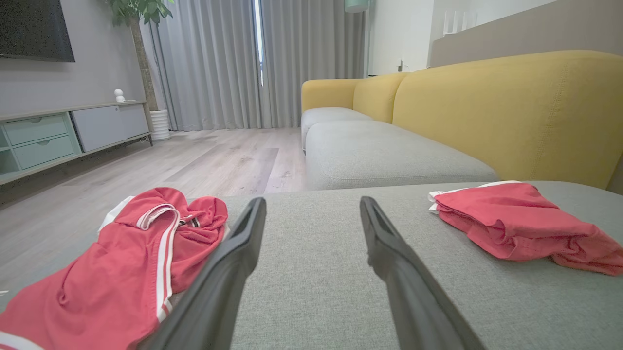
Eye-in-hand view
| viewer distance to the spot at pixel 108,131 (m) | 2.02 |
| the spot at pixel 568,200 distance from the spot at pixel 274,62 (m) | 3.64 |
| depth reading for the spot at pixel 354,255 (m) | 0.28 |
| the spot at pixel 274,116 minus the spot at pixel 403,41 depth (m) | 1.54 |
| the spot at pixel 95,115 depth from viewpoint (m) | 1.88 |
